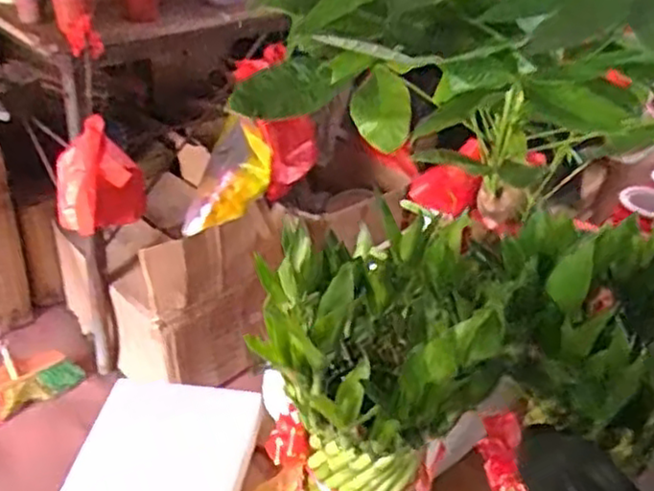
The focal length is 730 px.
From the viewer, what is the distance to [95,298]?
2169mm

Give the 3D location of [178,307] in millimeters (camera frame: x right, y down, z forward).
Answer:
(-393, 164, 1891)

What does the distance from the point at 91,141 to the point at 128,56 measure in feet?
0.753

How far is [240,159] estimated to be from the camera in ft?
6.068

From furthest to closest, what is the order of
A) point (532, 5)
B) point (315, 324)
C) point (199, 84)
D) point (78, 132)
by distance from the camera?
point (199, 84) → point (78, 132) → point (532, 5) → point (315, 324)

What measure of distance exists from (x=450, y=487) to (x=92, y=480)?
1.359 ft

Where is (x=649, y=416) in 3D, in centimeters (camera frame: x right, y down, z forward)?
(19.5, 10.5, 46.2)

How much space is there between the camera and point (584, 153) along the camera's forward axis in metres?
0.680

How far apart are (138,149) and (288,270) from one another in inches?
74.23

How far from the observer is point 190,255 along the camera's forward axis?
5.933 feet

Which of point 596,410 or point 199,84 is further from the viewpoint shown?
point 199,84

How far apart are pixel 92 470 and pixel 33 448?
1.231 m

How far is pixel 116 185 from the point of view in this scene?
5.842 feet

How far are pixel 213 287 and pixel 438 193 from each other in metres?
1.189

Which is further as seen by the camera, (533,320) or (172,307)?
(172,307)

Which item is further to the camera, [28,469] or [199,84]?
[199,84]

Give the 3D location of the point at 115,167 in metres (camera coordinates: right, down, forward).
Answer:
(-0.509, -0.188, 1.711)

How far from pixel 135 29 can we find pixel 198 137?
0.535m

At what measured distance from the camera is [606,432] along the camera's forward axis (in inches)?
18.36

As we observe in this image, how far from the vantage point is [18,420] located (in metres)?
1.932

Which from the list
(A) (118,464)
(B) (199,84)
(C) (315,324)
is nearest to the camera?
(C) (315,324)

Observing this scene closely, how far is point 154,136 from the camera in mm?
2184

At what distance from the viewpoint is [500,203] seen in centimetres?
73.0
